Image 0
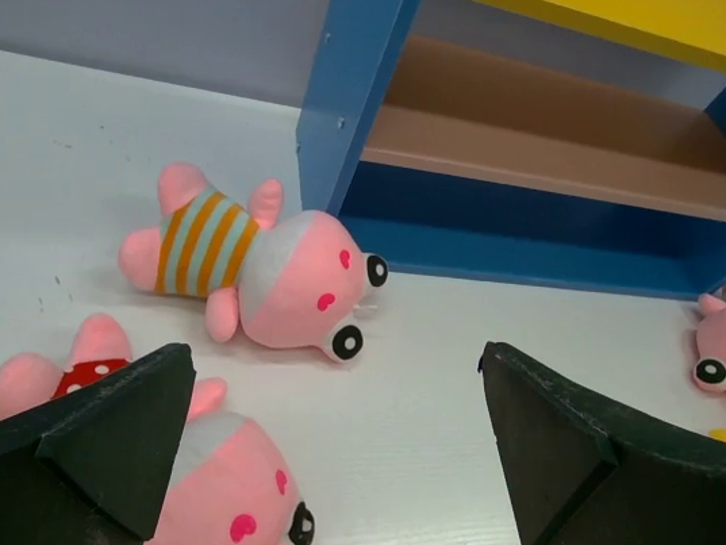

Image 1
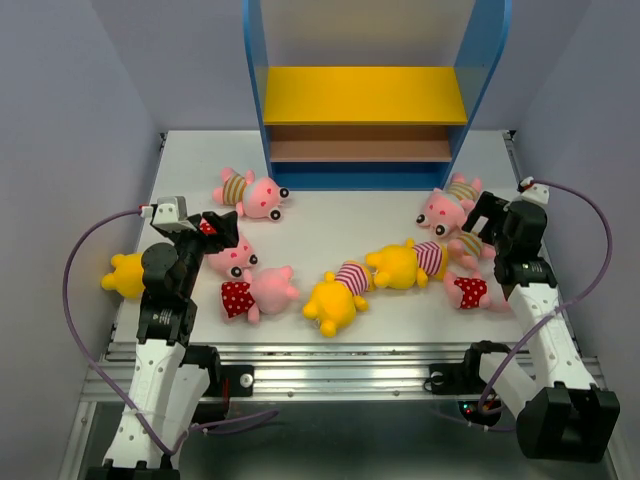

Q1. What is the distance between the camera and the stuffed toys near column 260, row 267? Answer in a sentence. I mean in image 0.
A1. That's 39.1 centimeters.

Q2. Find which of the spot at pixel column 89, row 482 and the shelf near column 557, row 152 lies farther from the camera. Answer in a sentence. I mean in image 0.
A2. The shelf near column 557, row 152 is the farther one.

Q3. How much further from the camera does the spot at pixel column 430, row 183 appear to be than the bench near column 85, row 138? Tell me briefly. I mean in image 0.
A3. Looks like 10.5 centimeters.

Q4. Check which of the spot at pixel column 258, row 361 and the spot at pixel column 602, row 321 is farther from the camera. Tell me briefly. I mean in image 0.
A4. Probably the spot at pixel column 602, row 321.

